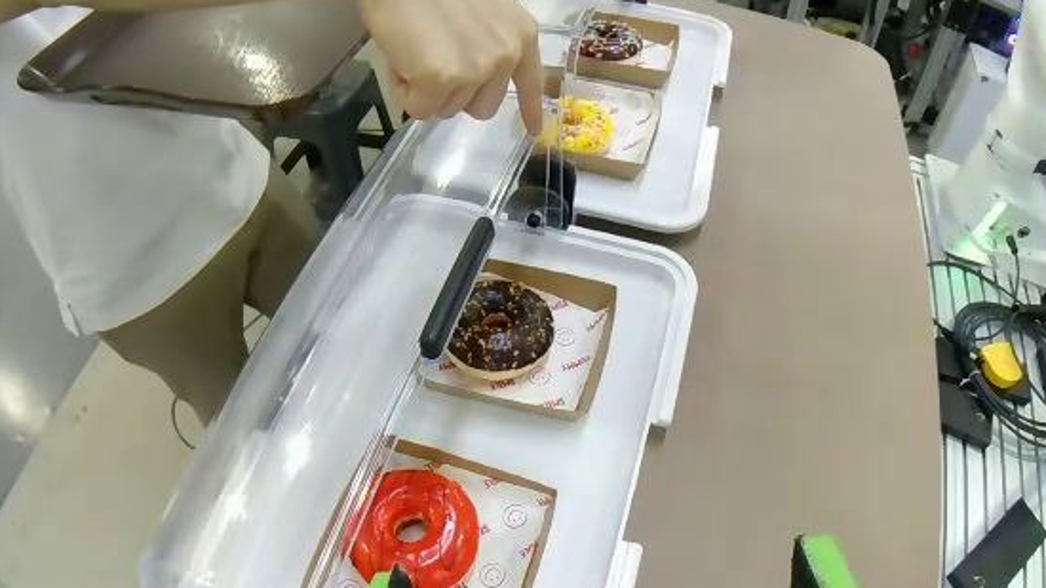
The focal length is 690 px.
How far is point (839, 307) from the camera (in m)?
0.64
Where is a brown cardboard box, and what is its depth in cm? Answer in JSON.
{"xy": [596, 295], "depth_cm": 59.9}
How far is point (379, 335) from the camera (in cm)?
54.9
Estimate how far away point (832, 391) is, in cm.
59.6
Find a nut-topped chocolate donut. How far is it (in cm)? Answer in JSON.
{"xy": [503, 330], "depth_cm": 55.7}
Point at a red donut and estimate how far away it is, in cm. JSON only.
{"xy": [415, 495], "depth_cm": 46.8}
